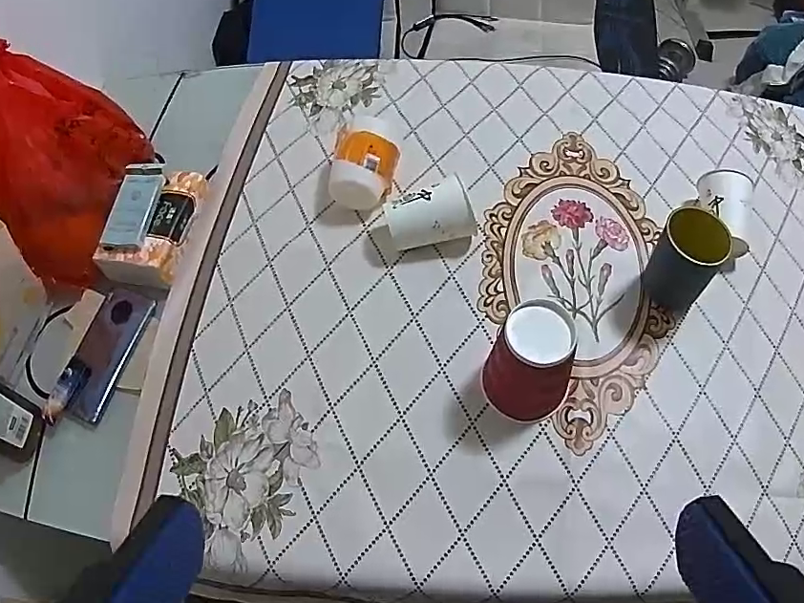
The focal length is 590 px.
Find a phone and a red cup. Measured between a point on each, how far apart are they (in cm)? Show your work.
Phone: pixel (85, 389), depth ≈ 57.8 cm
Red cup: pixel (525, 376), depth ≈ 49.3 cm
Offset across the image ≈ 47.5 cm
Depth offset = 57.8 − 49.3 = 8.5 cm
Straight-line distance = √(offset across the image² + depth offset²) = √(47.5² + 8.5²) = 48.3 cm
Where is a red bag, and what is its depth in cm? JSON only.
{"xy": [42, 147], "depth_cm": 54.6}
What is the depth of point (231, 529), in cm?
51.9
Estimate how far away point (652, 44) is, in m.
1.729
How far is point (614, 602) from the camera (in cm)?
49.4
